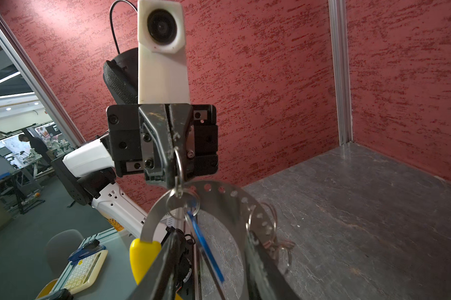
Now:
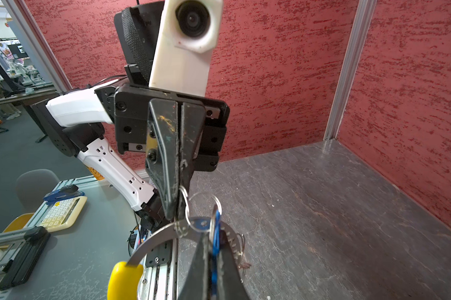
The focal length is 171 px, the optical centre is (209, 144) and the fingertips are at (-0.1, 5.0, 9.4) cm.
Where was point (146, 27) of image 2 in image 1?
[124, 72]
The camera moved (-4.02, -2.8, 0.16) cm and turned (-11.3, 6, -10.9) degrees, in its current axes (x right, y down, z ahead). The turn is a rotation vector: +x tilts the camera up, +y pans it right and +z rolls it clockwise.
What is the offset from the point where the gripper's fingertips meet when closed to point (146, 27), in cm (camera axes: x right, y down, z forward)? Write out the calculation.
Same point in image 1: (124, 72)
Lens distortion: small
Corrected for the turn = (124, 72) rotated by (11.3, -6, 10.9) degrees = (110, 1)
Parallax in x = 110 - 146 = -36 px
Pixels from centre = 110 - 209 = -99 px
Depth = (focal length * move right - pixels from centre * move ahead) / parallax = (171 * (-4.02) - (-99) * 0.16) / (-36) = (-687.42 - (-15.84)) / (-36) = -671.58 / (-36) = 18.7 cm
Right of the camera ≈ -6.9 cm
Down from the camera ≈ -12.1 cm
From the fingertips = (right, down, depth) - fingertips = (-6.9, -12.1, 18.7) - (-0.1, 5.0, 9.4) = (-6.8, -17.1, 9.3) cm
Between the fingers? no
